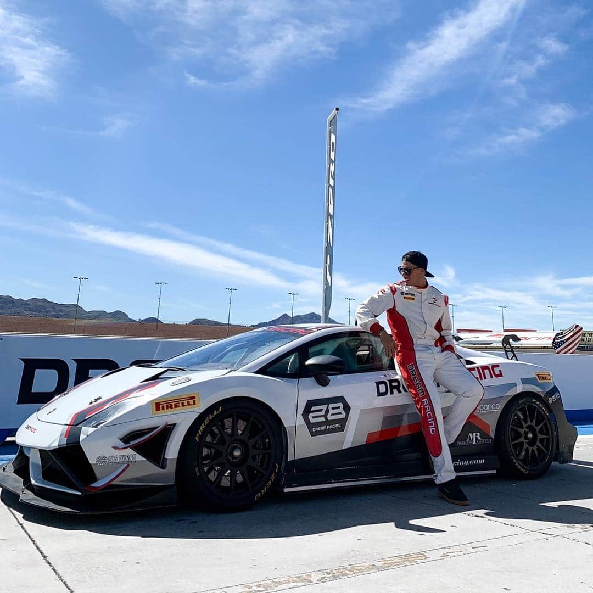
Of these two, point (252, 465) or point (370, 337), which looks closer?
point (252, 465)

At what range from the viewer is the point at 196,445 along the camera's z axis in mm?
3861

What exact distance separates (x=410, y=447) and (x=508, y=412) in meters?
1.07

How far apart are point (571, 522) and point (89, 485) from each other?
9.62 feet

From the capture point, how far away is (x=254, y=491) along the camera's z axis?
159 inches

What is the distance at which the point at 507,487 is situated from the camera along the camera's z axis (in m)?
5.00

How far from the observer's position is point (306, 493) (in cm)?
464

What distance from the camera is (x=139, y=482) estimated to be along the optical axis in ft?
12.2

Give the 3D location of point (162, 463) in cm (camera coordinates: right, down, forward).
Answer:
(-80, 100, 377)

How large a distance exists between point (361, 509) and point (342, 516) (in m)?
0.23

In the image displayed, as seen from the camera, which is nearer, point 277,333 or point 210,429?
point 210,429

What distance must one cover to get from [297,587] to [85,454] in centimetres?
158

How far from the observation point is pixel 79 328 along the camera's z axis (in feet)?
244

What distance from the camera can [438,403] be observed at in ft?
15.3

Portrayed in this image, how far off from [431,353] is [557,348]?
794 cm

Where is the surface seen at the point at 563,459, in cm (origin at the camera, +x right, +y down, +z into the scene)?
(232, 142, 551)

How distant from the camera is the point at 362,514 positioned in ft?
13.3

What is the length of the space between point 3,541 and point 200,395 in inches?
51.6

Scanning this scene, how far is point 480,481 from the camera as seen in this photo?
5.28m

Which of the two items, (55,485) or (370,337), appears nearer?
(55,485)

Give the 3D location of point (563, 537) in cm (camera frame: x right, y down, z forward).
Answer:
(151, 136, 357)
